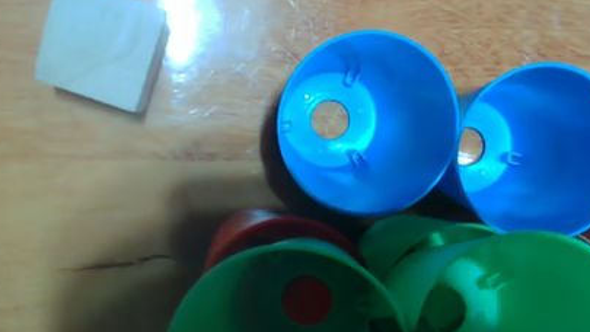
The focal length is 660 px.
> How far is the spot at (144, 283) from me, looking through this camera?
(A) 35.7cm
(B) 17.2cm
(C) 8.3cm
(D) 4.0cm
A
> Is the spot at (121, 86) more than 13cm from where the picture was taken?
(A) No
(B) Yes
B
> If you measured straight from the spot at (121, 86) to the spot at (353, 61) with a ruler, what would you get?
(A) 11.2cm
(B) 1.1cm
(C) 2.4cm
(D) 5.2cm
A
